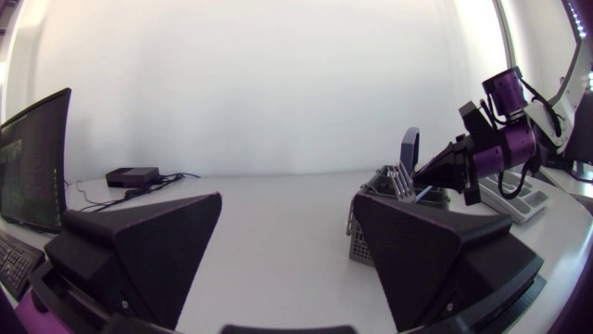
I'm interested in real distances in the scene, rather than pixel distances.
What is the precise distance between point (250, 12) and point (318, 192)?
2.354 ft

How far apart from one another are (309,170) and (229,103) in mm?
400

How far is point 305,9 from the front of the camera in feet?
2.28

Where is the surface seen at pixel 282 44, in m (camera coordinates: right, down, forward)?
(-0.021, -0.406, 0.723)

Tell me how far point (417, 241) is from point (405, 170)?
0.715 feet

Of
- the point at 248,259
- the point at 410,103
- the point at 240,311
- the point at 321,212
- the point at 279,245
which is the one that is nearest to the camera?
the point at 240,311

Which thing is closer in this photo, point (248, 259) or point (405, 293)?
point (405, 293)

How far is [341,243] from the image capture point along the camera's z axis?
0.37 metres

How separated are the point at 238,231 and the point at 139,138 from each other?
701 millimetres

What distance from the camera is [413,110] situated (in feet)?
2.55

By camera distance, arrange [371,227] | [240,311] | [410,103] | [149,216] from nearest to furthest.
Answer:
[149,216] → [371,227] → [240,311] → [410,103]

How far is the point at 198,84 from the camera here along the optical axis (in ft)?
2.44

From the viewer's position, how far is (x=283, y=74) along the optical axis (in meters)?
0.75

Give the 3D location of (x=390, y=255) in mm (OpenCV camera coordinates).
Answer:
(41, 41, 69)

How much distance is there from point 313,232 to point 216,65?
0.68 meters

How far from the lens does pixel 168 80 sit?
73.4 centimetres

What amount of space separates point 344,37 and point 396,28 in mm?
260

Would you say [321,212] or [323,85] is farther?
[323,85]

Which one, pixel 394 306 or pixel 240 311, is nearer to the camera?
pixel 394 306

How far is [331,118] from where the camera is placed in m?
0.78

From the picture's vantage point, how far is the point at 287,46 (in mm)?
725

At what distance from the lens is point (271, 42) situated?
72.0 cm

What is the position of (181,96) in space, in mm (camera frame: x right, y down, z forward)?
(-429, -223, 749)
